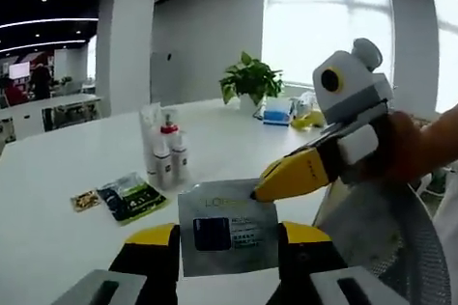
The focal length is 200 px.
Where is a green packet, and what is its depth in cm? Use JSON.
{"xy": [129, 196], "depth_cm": 37.9}
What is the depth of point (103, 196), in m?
0.36
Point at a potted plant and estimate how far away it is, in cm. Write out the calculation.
Position in the image: (251, 80)
Opposite edges: (240, 104), (263, 62)
Span in the image = √((263 - 240)² + (104 - 62)²) = 48 px
Real span ≈ 29.7 cm
Depth = focal length × real span / span in the image = 200 × 29.7 / 48 = 123.8 cm
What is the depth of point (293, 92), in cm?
244.1
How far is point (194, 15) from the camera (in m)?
2.99
